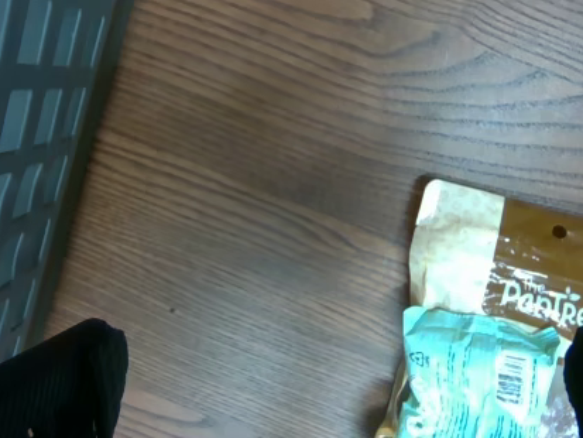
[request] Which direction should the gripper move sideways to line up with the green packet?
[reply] right
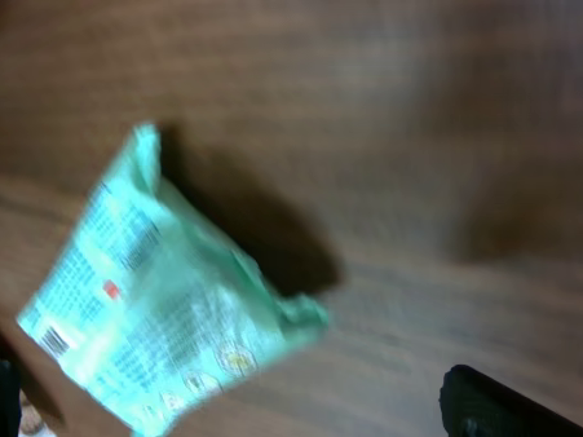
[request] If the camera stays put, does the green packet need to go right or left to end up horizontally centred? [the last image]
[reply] right
